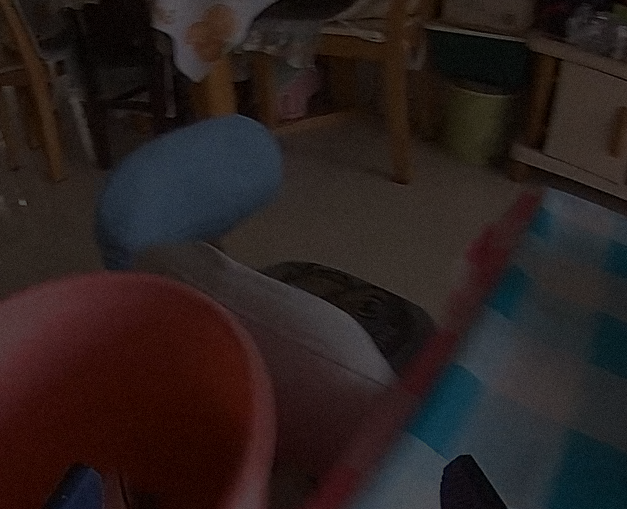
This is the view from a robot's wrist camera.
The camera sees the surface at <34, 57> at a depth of 131.4 cm.
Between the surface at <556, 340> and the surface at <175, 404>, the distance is 24.4 cm.
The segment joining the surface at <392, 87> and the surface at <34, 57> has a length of 107.0 cm.
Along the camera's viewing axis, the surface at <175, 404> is 28.0 cm out.
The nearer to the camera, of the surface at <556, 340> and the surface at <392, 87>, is the surface at <556, 340>.
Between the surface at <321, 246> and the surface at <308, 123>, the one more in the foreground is the surface at <321, 246>.
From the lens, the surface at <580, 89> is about 115.9 cm away.
